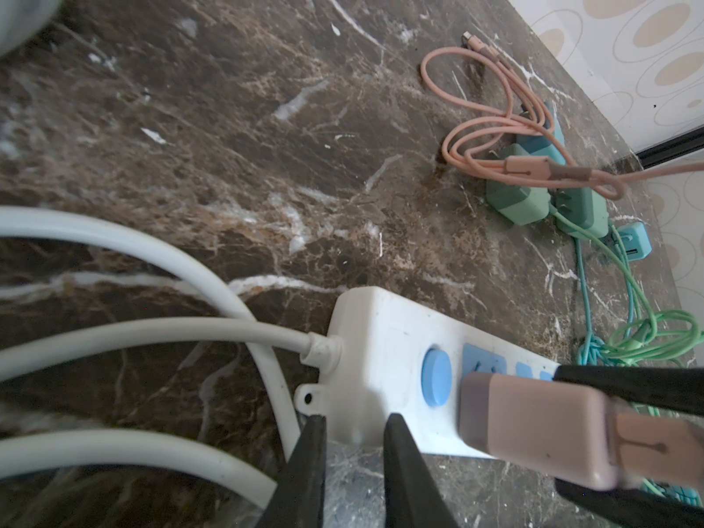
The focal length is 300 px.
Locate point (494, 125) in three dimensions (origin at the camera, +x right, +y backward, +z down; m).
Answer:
(0.121, -0.251, -0.110)

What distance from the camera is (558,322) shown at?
249 millimetres

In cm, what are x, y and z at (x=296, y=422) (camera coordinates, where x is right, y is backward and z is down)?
(-2.0, -10.5, 5.3)

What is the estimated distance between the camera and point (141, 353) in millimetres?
90

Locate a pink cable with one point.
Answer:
[484,137]

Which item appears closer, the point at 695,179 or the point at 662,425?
the point at 662,425

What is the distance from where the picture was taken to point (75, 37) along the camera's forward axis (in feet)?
0.319

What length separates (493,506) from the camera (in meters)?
0.160

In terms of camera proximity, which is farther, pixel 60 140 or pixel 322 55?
pixel 322 55

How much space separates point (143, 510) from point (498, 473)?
0.173m

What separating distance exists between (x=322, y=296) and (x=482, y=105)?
221 millimetres

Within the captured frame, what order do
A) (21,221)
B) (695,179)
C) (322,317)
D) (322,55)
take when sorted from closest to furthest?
(21,221), (322,317), (322,55), (695,179)

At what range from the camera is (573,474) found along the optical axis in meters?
0.083

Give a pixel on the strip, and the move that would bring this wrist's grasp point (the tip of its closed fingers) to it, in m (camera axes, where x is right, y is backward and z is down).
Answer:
(393,329), offset (0.015, -0.014, -0.028)

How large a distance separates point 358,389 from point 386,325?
22 millimetres

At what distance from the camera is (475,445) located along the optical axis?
0.109 m

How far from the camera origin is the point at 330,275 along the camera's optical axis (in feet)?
0.436

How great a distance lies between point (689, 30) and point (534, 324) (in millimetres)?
543

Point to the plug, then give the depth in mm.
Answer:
[529,425], 94 mm

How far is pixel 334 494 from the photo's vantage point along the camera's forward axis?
0.372 ft
